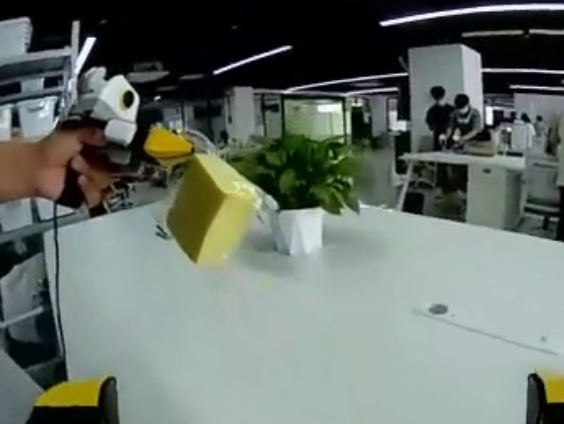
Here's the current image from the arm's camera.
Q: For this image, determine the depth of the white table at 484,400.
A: It's 34.1 cm away.
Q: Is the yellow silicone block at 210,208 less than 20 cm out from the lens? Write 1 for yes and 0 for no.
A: 0
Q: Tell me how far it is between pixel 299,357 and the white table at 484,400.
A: Roughly 28.2 cm in a straight line.
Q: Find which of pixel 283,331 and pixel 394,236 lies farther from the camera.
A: Pixel 394,236, I'd say.
